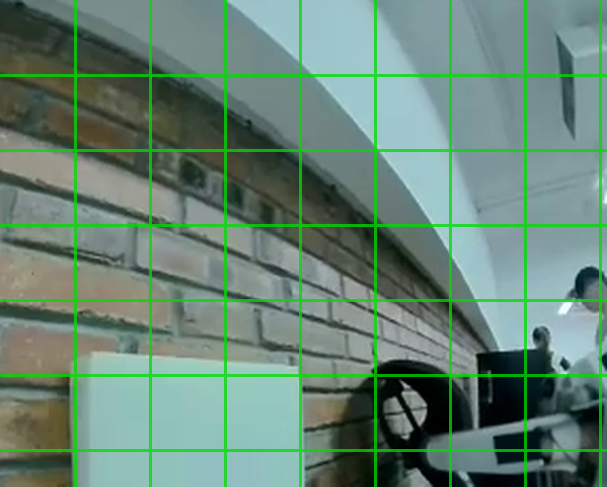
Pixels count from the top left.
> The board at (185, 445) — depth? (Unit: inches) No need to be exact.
8 inches
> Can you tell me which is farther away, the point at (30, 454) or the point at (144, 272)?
The point at (144, 272)
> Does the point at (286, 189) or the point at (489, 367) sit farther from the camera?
The point at (489, 367)
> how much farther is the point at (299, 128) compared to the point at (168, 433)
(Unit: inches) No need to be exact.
12 inches
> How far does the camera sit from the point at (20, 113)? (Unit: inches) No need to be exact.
9 inches
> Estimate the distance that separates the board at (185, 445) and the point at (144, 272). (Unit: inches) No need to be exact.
7 inches
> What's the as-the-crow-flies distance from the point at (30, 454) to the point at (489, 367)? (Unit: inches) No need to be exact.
71 inches
